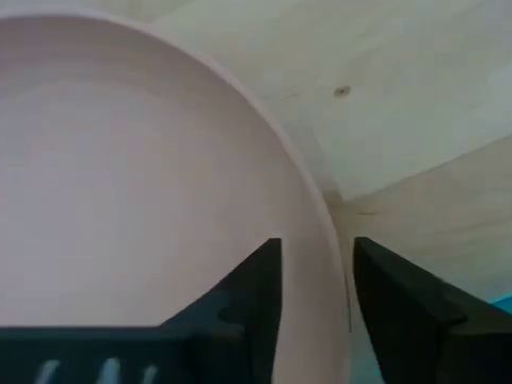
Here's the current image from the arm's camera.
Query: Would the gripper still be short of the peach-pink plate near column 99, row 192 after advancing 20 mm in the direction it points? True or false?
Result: true
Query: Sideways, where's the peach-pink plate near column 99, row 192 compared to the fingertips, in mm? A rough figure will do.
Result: left by 82 mm
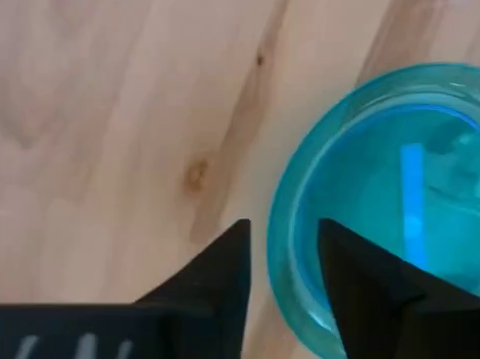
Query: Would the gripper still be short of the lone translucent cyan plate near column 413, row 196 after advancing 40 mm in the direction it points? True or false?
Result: true
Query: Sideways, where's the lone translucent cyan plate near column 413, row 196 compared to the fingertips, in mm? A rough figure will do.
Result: right by 73 mm
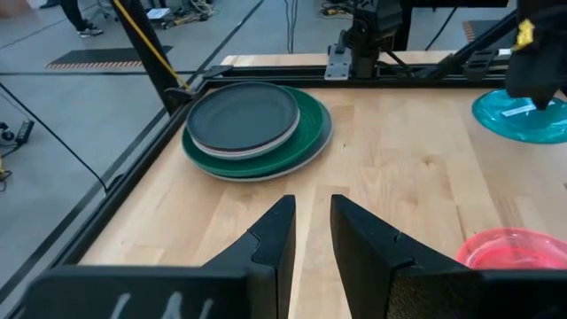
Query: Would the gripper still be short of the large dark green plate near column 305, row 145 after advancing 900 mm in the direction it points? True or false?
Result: false
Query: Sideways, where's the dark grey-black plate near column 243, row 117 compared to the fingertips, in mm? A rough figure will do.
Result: left by 90 mm
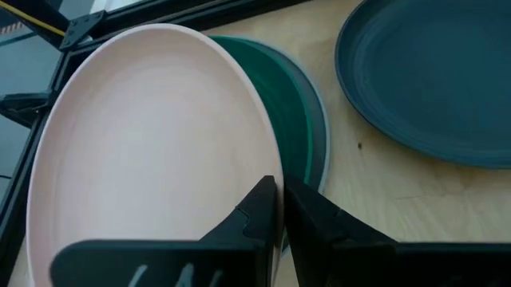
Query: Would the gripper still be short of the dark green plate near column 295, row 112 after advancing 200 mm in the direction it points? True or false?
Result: false
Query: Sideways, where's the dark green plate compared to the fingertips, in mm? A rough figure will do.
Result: right by 19 mm
